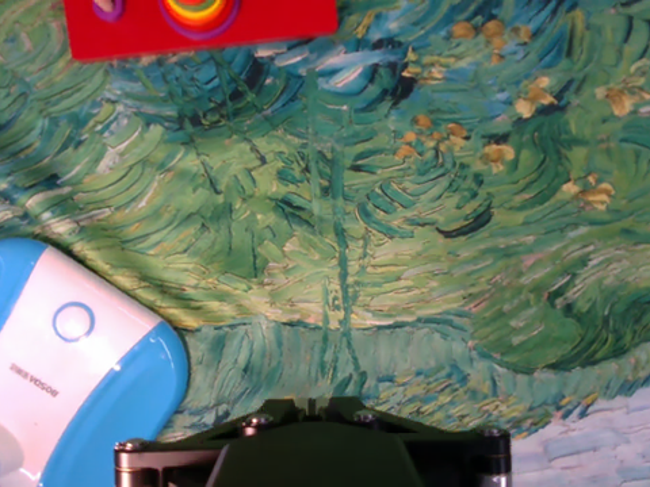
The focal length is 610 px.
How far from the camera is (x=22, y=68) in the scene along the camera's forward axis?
42.2 centimetres

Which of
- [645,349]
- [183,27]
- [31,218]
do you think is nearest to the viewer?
[183,27]

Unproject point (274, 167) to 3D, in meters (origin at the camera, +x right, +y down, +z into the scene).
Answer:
(-0.036, -0.055, 0.435)

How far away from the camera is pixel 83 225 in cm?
42.5

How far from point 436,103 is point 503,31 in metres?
0.067

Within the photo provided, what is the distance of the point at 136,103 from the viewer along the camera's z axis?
42.7cm

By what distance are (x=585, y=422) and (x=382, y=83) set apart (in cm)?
29.1

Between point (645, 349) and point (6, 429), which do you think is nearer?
point (6, 429)

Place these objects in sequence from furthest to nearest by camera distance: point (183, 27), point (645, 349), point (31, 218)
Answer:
point (645, 349) → point (31, 218) → point (183, 27)

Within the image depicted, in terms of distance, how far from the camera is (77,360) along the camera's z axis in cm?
40.4

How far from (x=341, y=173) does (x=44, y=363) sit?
0.785ft

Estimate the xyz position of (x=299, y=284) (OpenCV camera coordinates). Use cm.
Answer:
(-1.8, 3.0, 44.2)

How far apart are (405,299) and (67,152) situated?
261 mm

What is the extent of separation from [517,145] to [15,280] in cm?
35.9

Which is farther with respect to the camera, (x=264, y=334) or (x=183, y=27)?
(x=264, y=334)

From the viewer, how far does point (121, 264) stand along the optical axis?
42.9 centimetres

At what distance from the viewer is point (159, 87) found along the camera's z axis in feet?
1.403

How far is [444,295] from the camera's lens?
44.7 cm

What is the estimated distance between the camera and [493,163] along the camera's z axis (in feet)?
1.451

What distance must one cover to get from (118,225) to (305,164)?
0.140 metres

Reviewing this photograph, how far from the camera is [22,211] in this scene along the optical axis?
425mm

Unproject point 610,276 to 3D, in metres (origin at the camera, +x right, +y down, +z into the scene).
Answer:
(0.209, 0.024, 0.452)
